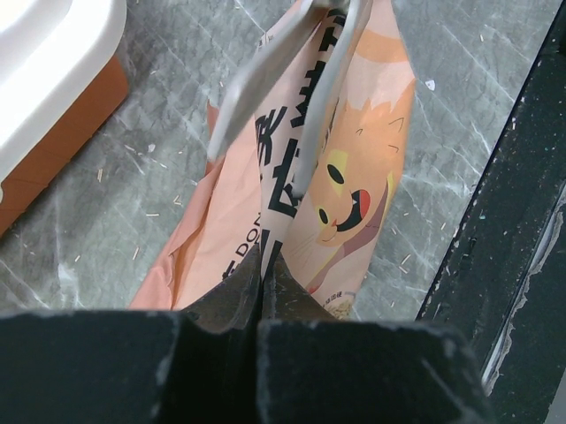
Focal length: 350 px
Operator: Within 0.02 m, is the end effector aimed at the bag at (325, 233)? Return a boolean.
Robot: False
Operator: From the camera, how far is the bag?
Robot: 0.175 m.
